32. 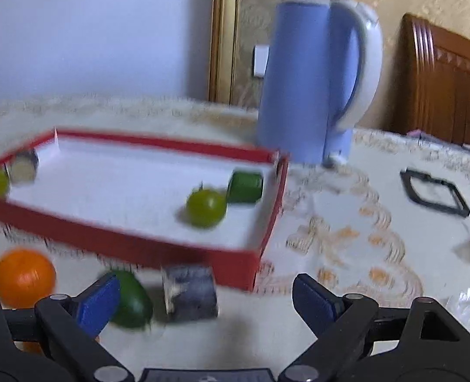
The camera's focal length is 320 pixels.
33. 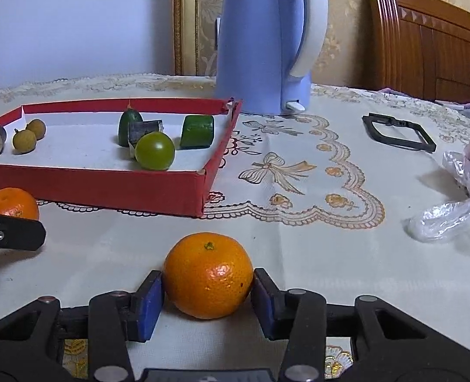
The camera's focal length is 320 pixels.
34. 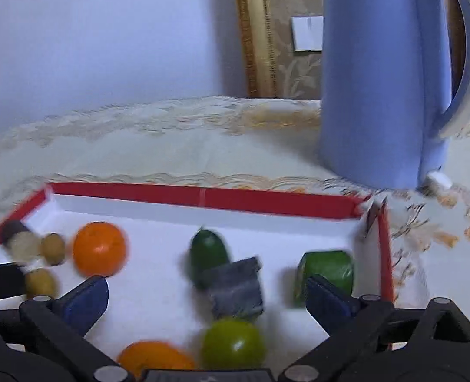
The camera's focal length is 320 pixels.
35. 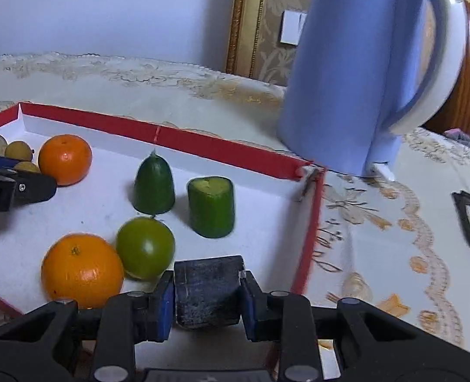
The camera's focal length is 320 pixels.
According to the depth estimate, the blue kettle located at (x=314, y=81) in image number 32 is 15.8 inches from the camera.
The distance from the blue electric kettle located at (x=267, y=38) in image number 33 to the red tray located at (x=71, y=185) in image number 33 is 12.6 inches.
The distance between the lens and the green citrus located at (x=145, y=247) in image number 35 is 6.4 inches.
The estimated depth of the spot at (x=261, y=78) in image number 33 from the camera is 16.9 inches.
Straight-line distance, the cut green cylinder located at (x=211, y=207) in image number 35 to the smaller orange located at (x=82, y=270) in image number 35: 3.7 inches.
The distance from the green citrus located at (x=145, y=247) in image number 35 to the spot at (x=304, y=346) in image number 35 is 4.5 inches.
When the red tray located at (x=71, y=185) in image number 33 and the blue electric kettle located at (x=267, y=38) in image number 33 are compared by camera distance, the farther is the blue electric kettle.
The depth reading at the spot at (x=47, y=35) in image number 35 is 33.5 inches.
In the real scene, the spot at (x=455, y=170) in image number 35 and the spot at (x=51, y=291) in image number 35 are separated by 19.7 inches, point to point.
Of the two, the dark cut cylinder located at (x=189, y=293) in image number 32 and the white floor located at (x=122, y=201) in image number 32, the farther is the white floor.
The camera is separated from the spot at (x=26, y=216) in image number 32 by 9.2 inches.
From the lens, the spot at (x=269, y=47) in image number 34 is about 29.5 inches away.
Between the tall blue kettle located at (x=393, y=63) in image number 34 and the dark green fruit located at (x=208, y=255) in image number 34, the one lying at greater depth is the tall blue kettle.
